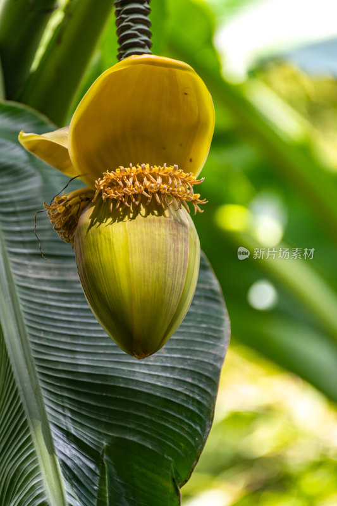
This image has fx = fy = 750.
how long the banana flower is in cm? Roughly 27.4 cm at its longest.
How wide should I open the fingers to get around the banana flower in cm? Around 13.8 cm across.
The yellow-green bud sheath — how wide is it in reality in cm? 10.8 cm, roughly.
